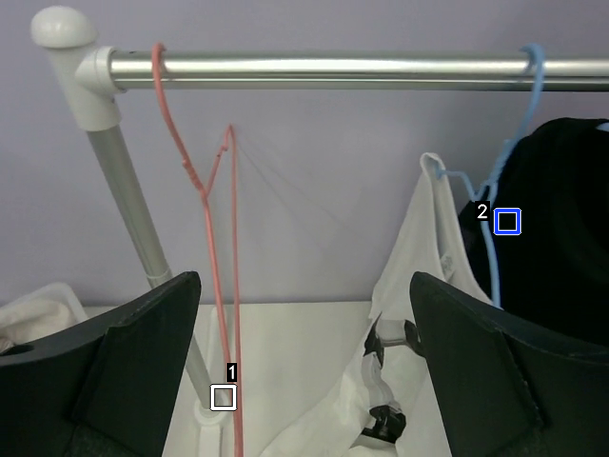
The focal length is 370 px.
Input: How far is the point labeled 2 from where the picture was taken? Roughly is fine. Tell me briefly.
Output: Close to 0.46 m.
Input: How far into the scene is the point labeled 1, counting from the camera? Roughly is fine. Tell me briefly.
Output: Depth: 0.58 m.
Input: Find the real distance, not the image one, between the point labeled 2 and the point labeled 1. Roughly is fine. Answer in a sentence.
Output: It comes to 0.48 m.
